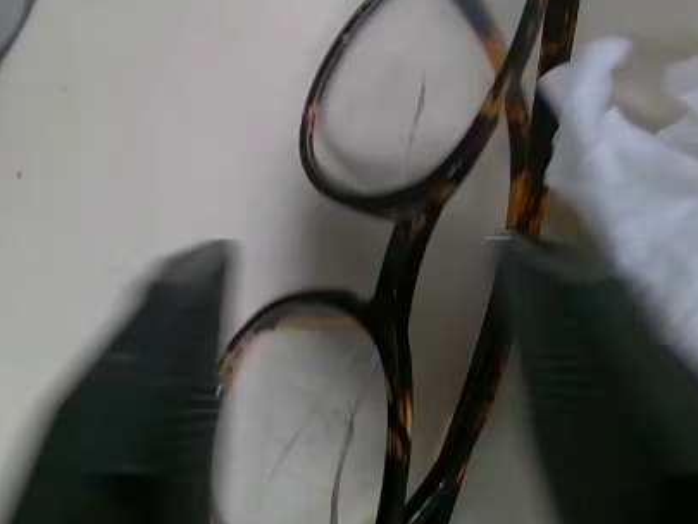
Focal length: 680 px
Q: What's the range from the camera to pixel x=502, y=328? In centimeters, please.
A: 11.3
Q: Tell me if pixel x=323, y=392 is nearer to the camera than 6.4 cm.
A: No.
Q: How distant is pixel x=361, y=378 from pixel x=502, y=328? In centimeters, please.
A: 2.6
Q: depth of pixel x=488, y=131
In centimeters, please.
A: 12.0
